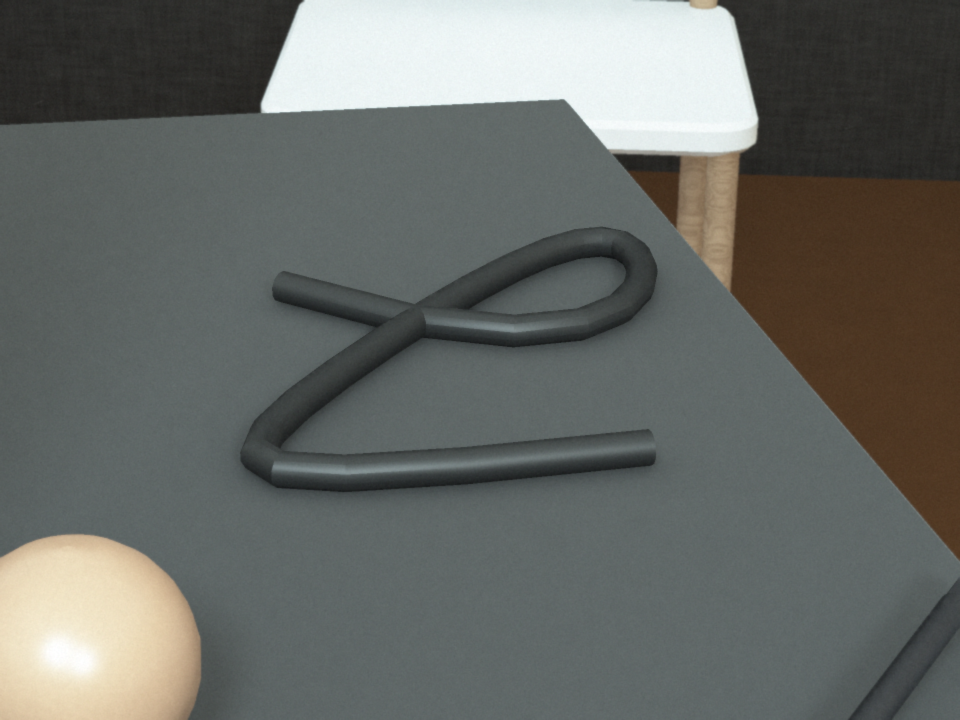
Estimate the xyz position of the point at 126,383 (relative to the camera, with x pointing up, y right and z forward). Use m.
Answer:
(-0.004, -0.067, 0.456)

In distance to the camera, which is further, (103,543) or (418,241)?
(418,241)

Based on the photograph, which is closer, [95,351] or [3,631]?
[3,631]

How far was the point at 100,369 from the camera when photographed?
46.2cm

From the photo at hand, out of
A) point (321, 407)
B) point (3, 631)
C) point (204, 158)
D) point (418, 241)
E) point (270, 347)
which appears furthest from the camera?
point (204, 158)

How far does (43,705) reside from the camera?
0.311 metres

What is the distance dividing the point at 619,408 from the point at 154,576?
146mm

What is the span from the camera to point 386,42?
7.586ft

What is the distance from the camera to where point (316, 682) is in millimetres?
358

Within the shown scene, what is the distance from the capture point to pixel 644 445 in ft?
1.390

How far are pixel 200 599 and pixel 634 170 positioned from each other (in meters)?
3.049

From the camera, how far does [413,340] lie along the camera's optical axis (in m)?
0.472

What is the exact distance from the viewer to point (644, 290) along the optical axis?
492 millimetres

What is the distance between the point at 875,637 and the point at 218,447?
125 millimetres

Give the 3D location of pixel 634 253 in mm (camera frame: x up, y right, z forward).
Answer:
(22, 32, 508)

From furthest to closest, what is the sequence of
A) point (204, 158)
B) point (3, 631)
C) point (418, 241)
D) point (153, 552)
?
point (204, 158), point (418, 241), point (153, 552), point (3, 631)

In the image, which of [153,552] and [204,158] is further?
[204,158]

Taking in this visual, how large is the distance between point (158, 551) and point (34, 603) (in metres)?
0.081

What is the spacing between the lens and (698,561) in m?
0.395

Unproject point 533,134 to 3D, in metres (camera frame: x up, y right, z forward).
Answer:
(0.056, 0.013, 0.601)

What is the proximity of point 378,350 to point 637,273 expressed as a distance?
0.065 m

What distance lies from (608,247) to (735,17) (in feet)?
9.337

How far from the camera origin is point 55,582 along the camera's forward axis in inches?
12.41
